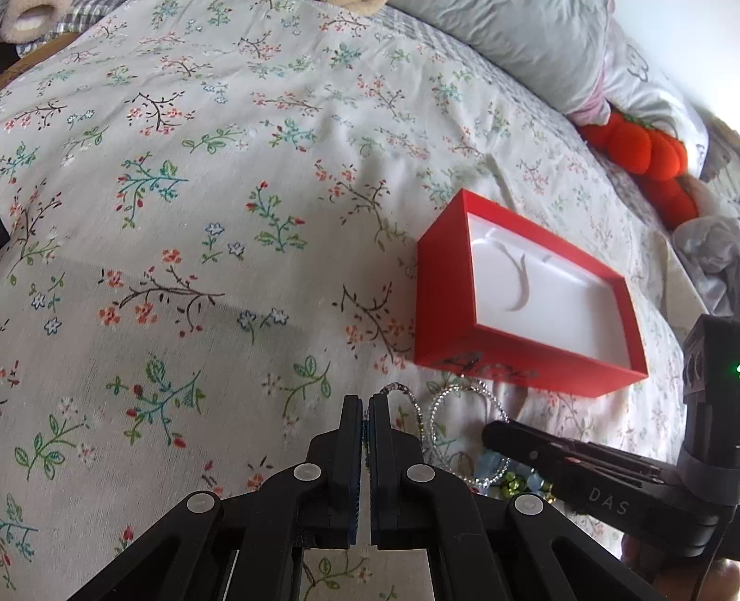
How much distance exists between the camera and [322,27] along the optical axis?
0.971 feet

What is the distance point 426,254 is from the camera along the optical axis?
21.3 cm

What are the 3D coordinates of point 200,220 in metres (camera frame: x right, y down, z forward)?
(-0.092, -0.049, 0.164)

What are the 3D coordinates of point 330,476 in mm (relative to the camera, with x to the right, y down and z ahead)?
(-10, 42, 79)

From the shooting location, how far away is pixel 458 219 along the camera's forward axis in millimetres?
183

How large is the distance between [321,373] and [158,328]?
0.262 feet

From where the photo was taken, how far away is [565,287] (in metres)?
0.22

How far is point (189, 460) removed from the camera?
116 millimetres

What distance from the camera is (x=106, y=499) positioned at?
9.0 cm

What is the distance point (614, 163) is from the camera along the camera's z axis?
643 mm

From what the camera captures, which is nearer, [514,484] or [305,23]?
[514,484]

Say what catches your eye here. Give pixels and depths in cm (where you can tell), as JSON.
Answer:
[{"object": "red box", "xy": [444, 296], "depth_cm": 17.9}, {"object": "orange plush", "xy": [648, 153]}, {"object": "clear beaded bracelet", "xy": [463, 402]}]

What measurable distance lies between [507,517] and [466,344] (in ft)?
0.34

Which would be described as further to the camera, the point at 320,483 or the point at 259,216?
the point at 259,216

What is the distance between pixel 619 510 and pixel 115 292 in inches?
9.21

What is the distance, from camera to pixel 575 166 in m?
0.41

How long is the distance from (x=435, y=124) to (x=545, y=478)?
36.5cm
